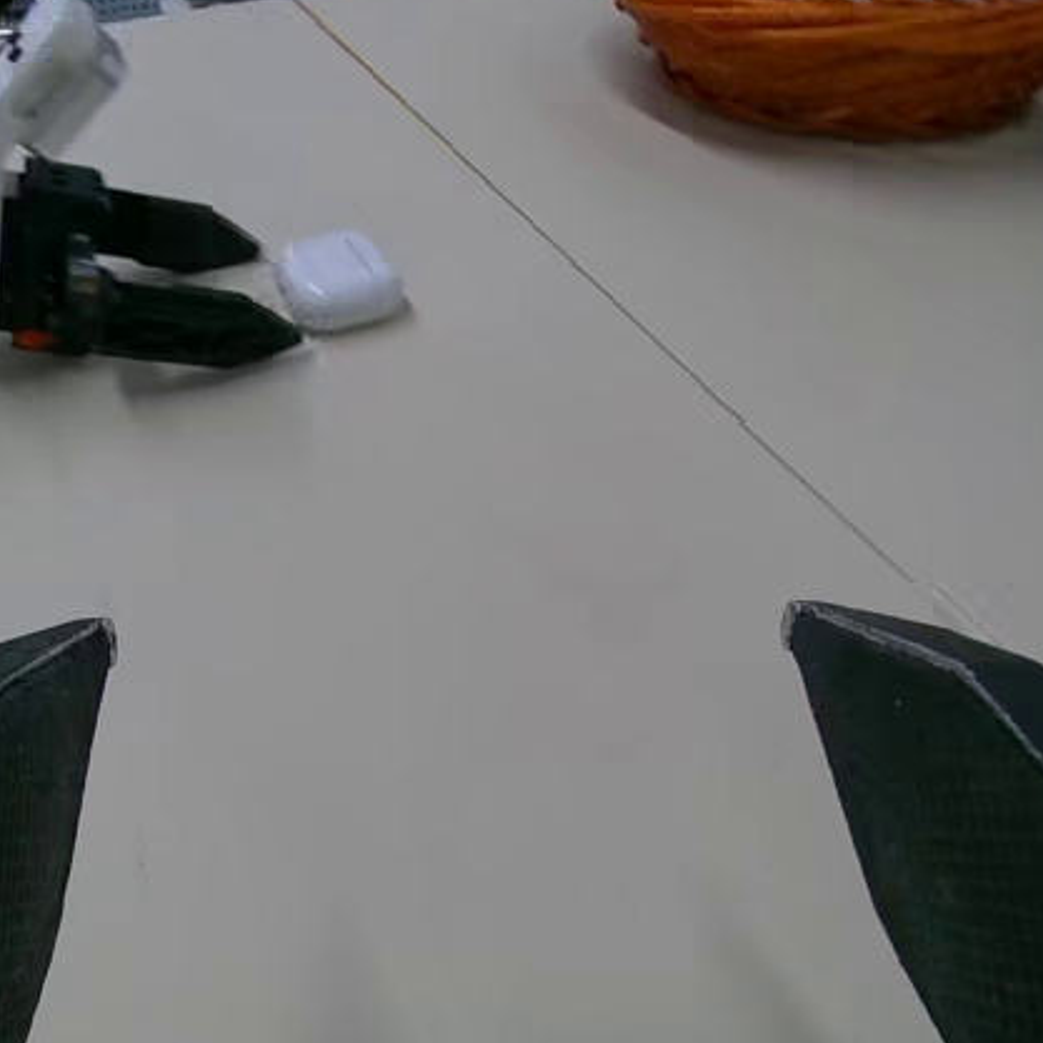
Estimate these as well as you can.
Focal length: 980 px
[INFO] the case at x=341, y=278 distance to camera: 39.1 centimeters.
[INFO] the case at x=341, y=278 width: 4.6 centimeters.
